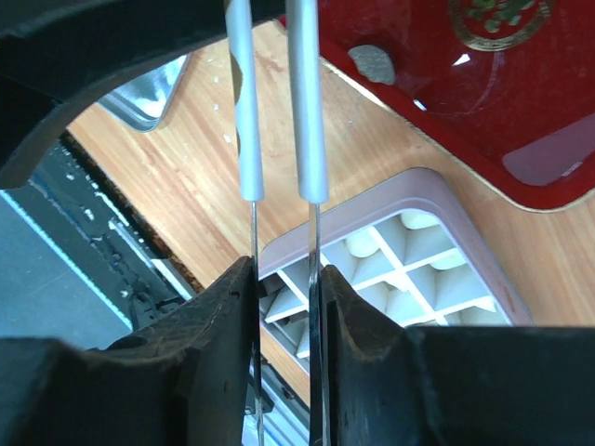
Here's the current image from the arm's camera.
Say whether the spot at pixel (194, 292) sits closer to the lens than the spot at pixel (366, 219) does. Yes or no? no
Compute the depth of the spot at pixel (294, 420) in camera coordinates. Measure in mm. 529 mm
Measure how far the spot at pixel (293, 238) and the spot at pixel (271, 331) are from each other. Measure in mm. 88 mm
Measure the spot at pixel (366, 219) to the spot at pixel (522, 97), straight line. Measure in mm. 122 mm
Say how far the spot at pixel (194, 292) is from the spot at pixel (294, 420). Measure in mm. 227 mm
